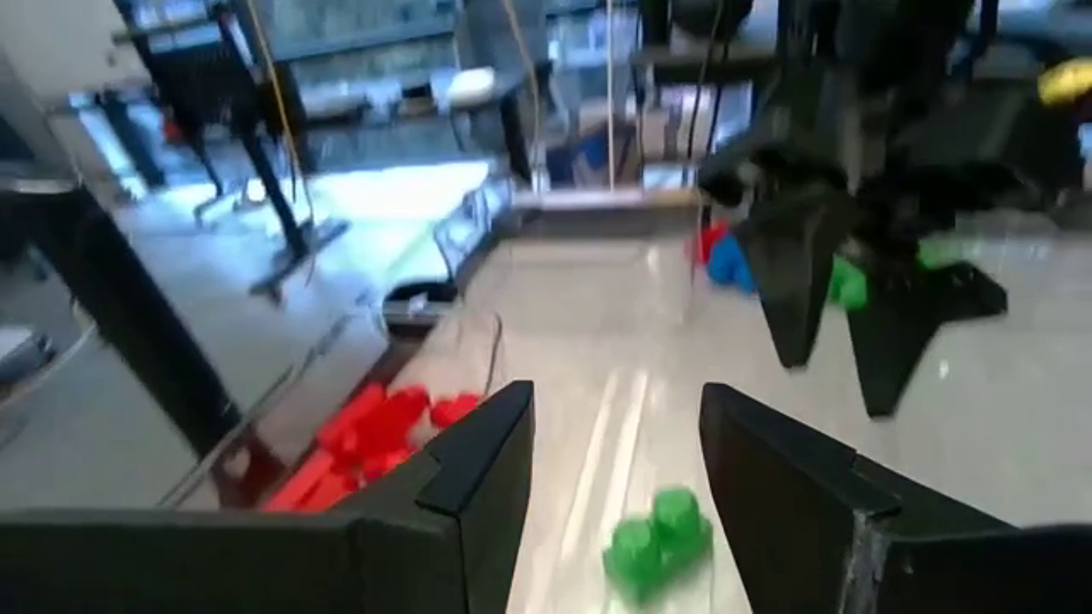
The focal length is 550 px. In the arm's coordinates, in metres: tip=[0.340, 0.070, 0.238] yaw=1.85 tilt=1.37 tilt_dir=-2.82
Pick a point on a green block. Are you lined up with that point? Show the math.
Green block: at (662, 538)
Spot straight below the gripper: below the image
Error right in the image ≈ 0.016 m
Error up in the image ≈ 0.118 m
Image right, in the arm's axes = (cos(yaw), sin(yaw)) = (cos(1.85), sin(1.85)) = (-0.276, 0.961)
Image up, in the arm's axes = (-sin(yaw), cos(yaw)) = (-0.961, -0.276)
Move = error right × image right + error up × image up = 0.016 × (-0.276, 0.961) + 0.118 × (-0.961, -0.276) = (-0.118, -0.017) m
New position = tip + move = (0.340, 0.070) + (-0.118, -0.017) = (0.222, 0.053) m
Distance to move = √((-0.118)² + (-0.017)²) = 0.119 m
Lined up (within 0.02 m)? 0.119 ≥ 0.02, so no
